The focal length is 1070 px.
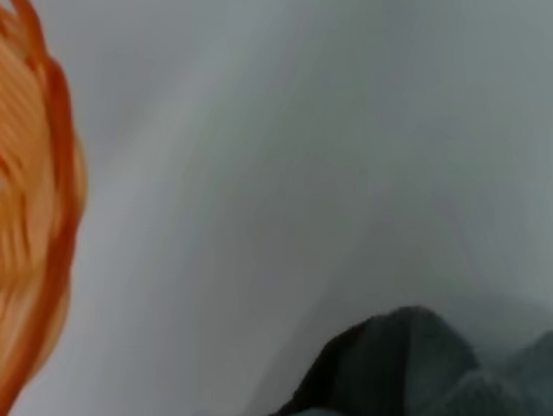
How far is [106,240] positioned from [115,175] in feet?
0.062

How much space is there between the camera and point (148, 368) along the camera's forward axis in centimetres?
31.4

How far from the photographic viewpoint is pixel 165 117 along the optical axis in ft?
1.023

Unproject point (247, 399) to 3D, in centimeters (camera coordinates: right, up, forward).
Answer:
(-0.9, -5.5, 31.2)

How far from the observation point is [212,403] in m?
0.313

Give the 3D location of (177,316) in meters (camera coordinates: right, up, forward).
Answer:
(-0.029, -0.031, 0.313)

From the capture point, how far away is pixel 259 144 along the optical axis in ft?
1.017

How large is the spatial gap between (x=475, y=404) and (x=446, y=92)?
0.123 m

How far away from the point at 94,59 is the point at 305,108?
0.064 metres

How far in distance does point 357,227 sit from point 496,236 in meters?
0.038

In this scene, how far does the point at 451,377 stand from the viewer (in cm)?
27.3

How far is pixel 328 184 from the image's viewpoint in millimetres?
309

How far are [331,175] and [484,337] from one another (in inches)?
2.39

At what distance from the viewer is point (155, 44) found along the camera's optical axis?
0.311m

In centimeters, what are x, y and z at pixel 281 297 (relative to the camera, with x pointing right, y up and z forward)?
(0.1, -2.6, 31.1)

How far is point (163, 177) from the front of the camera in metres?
0.312

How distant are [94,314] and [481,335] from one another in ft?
0.360

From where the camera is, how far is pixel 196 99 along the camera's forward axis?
31.1 centimetres
